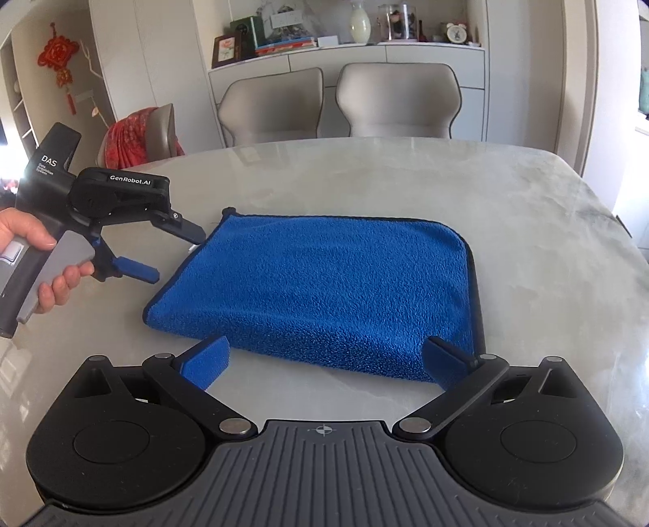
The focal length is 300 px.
Give the pixel coordinates of the marble table.
=> <527, 211>
Where in the image can you see the blue towel?
=> <324, 284>
